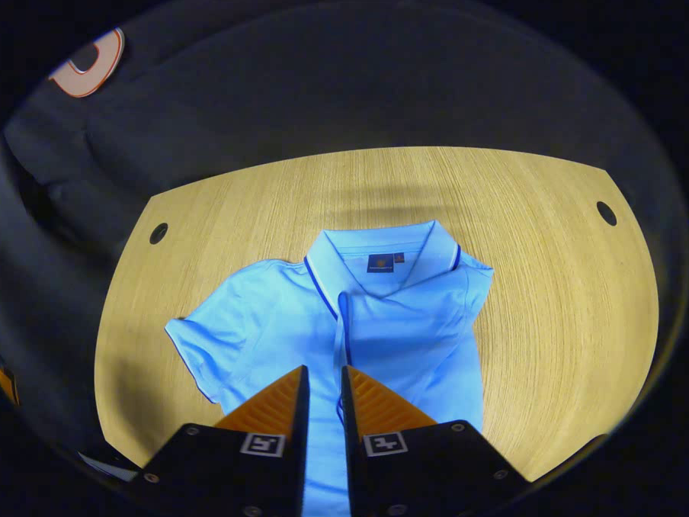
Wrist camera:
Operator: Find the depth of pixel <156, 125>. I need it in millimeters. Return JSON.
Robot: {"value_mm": 246}
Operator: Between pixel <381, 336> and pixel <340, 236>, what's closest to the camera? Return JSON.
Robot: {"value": "pixel <381, 336>"}
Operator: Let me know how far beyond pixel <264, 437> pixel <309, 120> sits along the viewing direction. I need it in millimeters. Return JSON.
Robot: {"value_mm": 245}
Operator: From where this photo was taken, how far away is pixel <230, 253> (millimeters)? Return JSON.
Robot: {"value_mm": 325}
